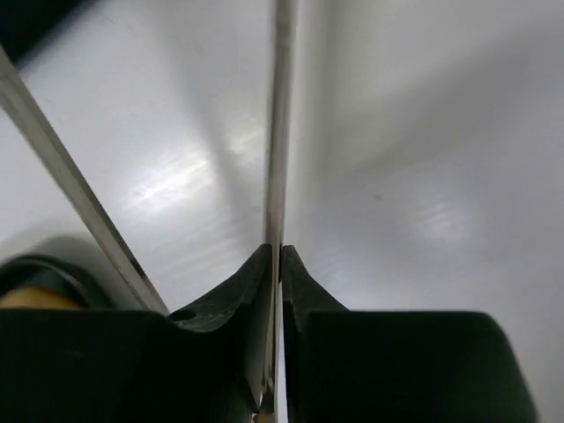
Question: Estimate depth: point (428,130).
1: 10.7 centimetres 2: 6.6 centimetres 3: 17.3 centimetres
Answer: 3

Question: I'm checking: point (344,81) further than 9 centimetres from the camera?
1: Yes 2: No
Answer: 1

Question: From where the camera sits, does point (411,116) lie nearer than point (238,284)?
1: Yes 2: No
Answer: 2

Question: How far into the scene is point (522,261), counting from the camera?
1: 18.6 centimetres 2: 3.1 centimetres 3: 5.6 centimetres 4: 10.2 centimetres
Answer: 1

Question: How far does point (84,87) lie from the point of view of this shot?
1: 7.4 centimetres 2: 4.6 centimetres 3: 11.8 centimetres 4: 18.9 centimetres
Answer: 4

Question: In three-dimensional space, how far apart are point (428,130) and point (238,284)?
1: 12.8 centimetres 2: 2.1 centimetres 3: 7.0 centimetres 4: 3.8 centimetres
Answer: 1

